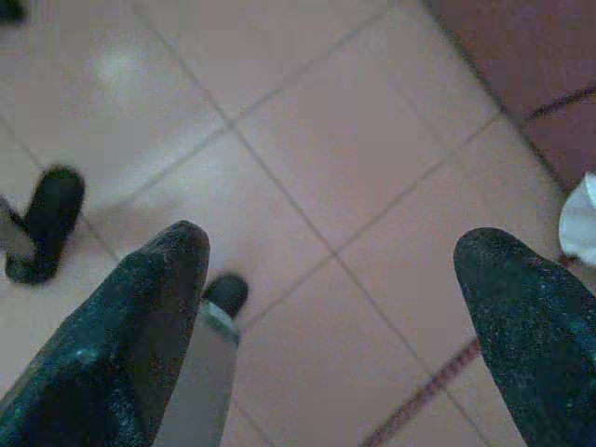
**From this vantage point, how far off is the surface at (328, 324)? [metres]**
0.666

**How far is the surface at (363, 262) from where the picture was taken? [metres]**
0.676

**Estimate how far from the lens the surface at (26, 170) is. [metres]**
0.616

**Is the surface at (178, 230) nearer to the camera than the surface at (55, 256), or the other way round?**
surface at (178, 230)

